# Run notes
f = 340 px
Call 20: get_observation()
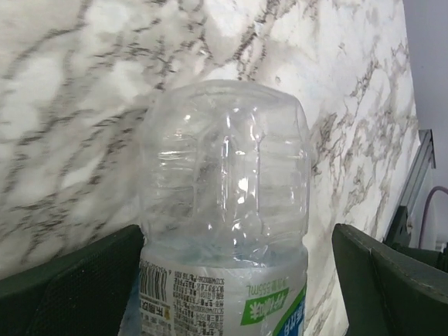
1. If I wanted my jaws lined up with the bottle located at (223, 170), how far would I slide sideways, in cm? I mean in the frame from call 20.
left 0.5
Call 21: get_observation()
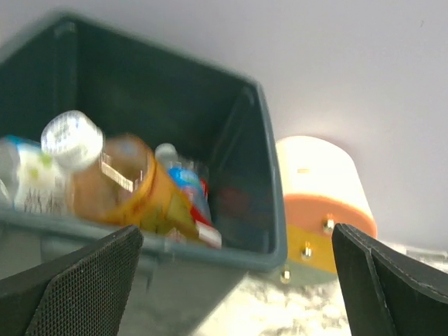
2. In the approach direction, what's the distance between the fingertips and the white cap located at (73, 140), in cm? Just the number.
6.5
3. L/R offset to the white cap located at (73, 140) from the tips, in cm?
left 9.6
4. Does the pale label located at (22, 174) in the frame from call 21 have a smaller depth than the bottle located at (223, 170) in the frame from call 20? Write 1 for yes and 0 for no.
0
